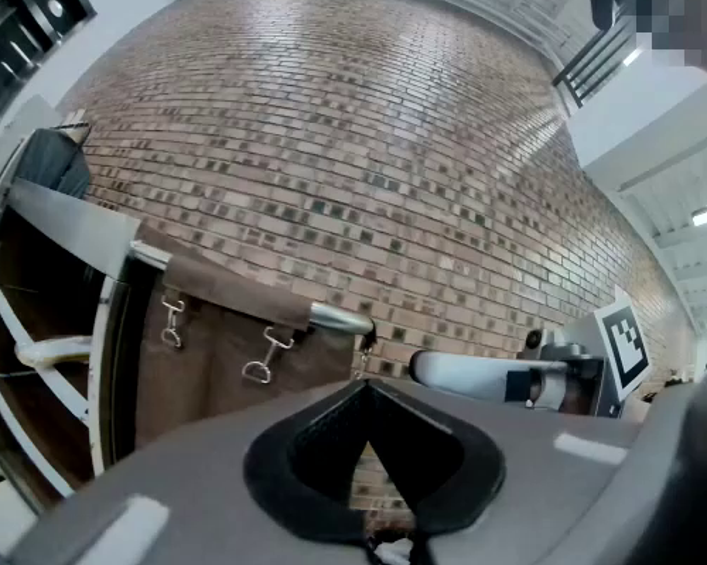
Is pixel (266, 307) at a shallower depth than pixel (546, 187)? Yes or no? yes
Tell me the distance from the viewpoint to pixel (508, 136). 95.8 cm
Checking: how far is pixel (284, 219) from my camera right now? 74.4 cm
Of the two, pixel (416, 269) and pixel (463, 150), which is closest to the camera? pixel (416, 269)
quick q: pixel (238, 404) under 30 cm from the cam? Yes or no? yes
I need the actual distance from pixel (266, 307) to pixel (546, 187), not the on-screen one. 155.4 cm
how far is pixel (238, 404) from pixel (284, 219) in real life 65.6 cm
